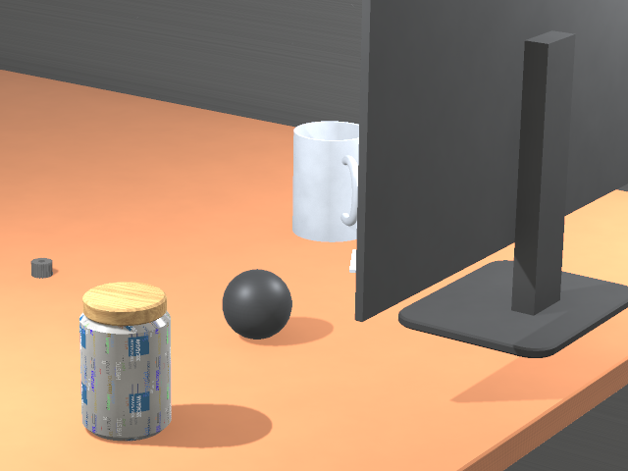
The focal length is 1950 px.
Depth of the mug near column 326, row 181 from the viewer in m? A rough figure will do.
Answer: 2.1
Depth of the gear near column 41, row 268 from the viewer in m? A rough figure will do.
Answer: 2.0
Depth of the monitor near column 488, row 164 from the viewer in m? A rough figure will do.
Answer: 1.8
